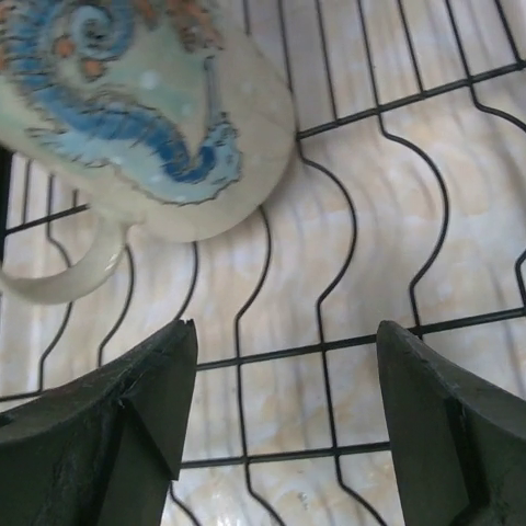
> How far forward of the tool tip is the mug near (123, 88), along the tool axis (inches)?
1.7 inches
> In this picture, the mug is left of the gripper or right?
Left
